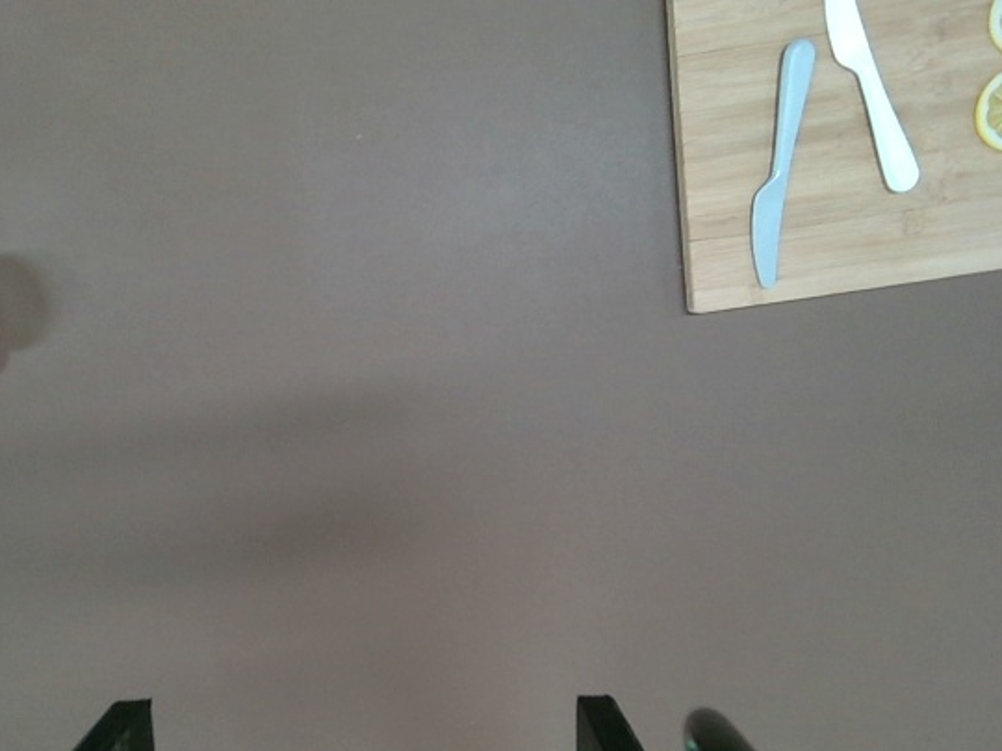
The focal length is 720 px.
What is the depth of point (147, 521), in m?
0.624
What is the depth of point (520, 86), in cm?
54.0
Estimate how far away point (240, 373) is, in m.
0.593
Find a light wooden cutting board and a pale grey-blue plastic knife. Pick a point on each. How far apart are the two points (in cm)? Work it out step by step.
Light wooden cutting board: at (856, 236), depth ≈ 54.5 cm
Pale grey-blue plastic knife: at (798, 63), depth ≈ 52.2 cm
Gap in the image plane ≈ 13.3 cm
Depth gap = 54.5 - 52.2 = 2.3 cm
Total distance = sqrt(gap in the image plane^2 + depth gap^2) = sqrt(13.3^2 + 2.3^2) = 13.5 cm
